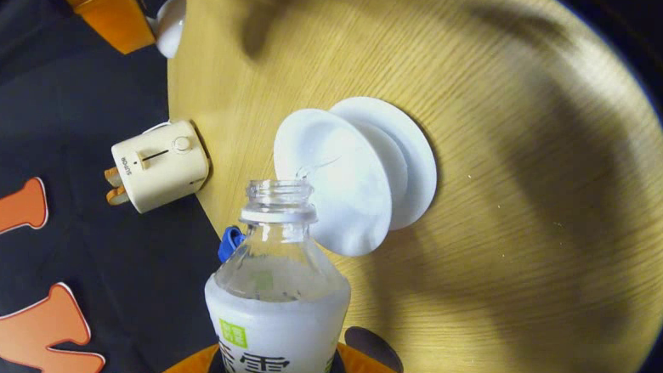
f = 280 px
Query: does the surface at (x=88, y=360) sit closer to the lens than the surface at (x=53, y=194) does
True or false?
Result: true
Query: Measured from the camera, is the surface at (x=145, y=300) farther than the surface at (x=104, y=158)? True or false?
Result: false
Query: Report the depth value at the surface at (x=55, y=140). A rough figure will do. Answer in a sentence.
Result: Along the camera's viewing axis, the surface at (x=55, y=140) is 38 centimetres out.
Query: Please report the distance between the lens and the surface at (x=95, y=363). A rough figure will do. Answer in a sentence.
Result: The surface at (x=95, y=363) lies at roughly 25 centimetres from the camera.
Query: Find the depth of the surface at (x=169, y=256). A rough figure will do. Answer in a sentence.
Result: From the look of it, the surface at (x=169, y=256) is 47 centimetres from the camera.
